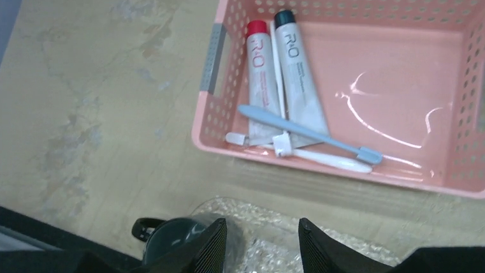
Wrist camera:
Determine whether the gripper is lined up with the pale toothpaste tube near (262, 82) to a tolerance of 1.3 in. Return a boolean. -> false
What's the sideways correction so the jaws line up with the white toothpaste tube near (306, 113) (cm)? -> 5.4 cm right
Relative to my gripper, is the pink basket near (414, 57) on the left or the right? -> right
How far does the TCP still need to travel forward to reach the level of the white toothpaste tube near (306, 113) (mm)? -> 203 mm
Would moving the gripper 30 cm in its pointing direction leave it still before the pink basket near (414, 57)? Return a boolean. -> false
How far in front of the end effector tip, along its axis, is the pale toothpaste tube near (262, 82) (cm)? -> 23.5 cm
